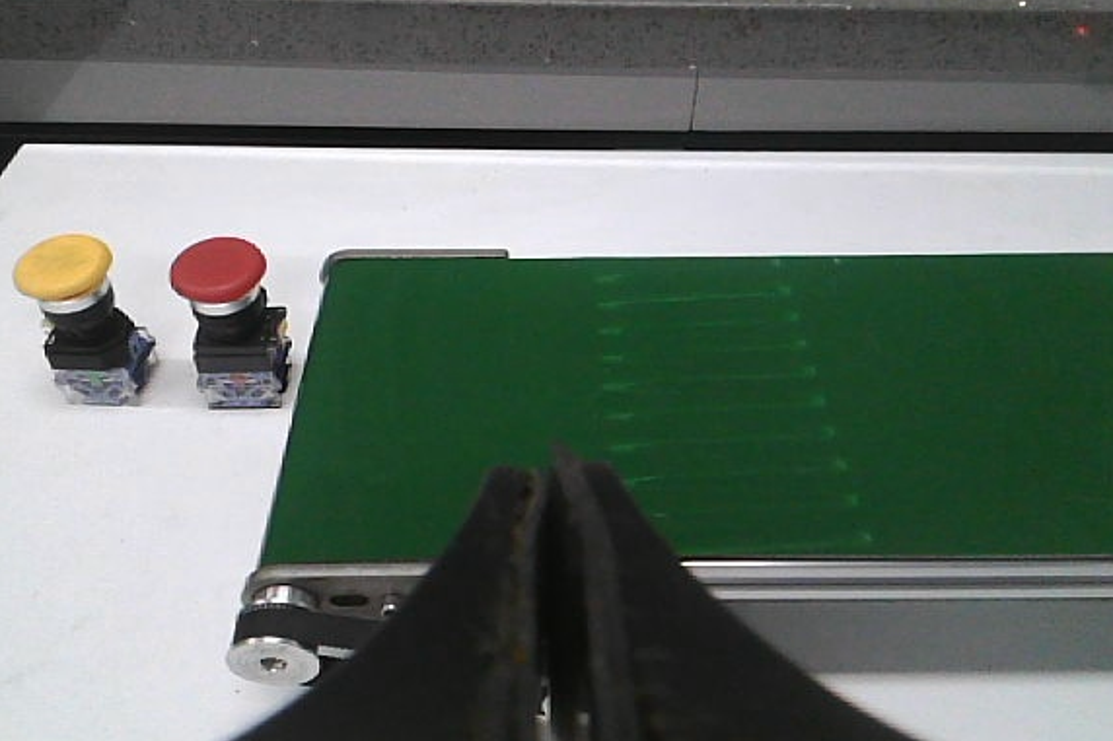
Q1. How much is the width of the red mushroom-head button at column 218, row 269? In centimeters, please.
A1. 3.7 centimetres

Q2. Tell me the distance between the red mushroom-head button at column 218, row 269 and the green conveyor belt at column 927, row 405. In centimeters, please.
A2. 28.2 centimetres

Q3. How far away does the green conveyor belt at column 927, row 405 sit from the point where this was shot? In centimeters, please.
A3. 34.8 centimetres

